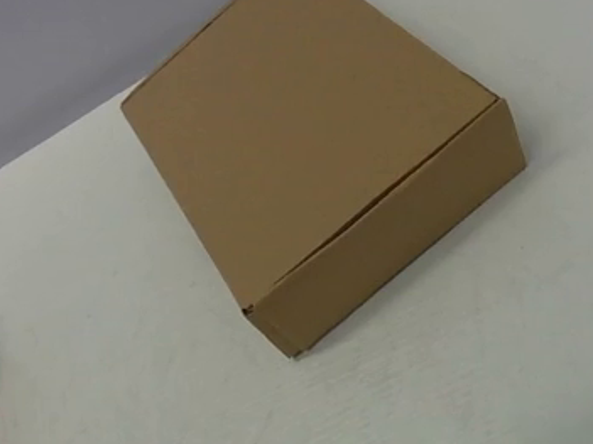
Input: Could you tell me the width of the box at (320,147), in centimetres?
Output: 15.0cm
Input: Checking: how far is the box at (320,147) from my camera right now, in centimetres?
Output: 33.5cm
